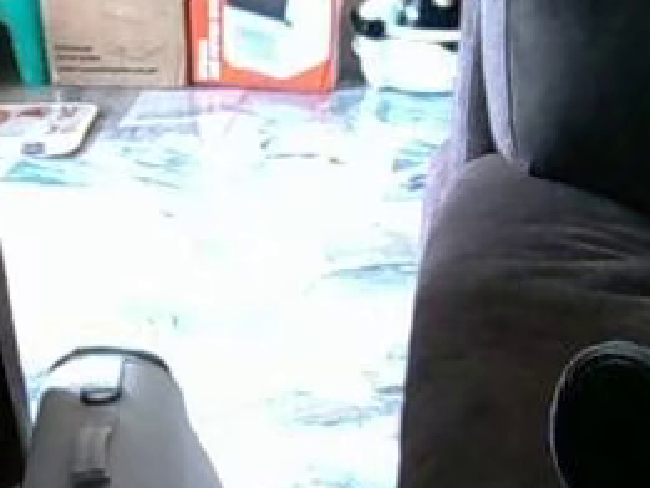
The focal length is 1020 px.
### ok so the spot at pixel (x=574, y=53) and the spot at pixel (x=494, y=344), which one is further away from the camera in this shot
The spot at pixel (x=574, y=53), I'd say.

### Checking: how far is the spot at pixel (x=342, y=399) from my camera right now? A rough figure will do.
About 1.43 m from the camera.

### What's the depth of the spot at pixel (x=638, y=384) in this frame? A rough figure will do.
Around 0.10 m.

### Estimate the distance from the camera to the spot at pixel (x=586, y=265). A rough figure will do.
The depth is 0.66 m.

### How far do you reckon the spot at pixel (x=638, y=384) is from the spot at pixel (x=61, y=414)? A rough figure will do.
Looks like 1.00 m.

